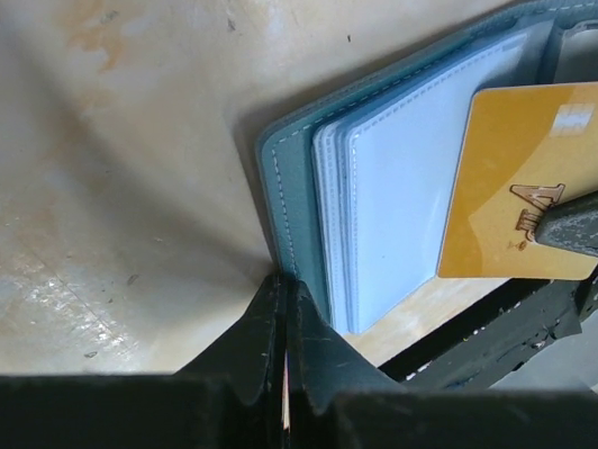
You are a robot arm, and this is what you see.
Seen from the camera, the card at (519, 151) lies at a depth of 138 mm.
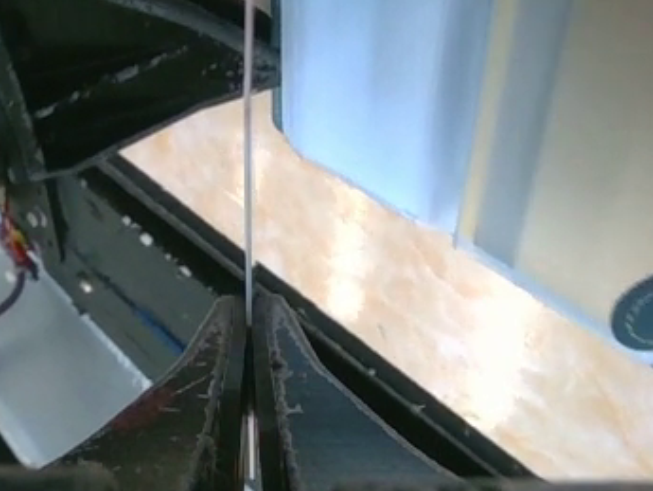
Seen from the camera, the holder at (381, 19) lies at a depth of 211 mm.
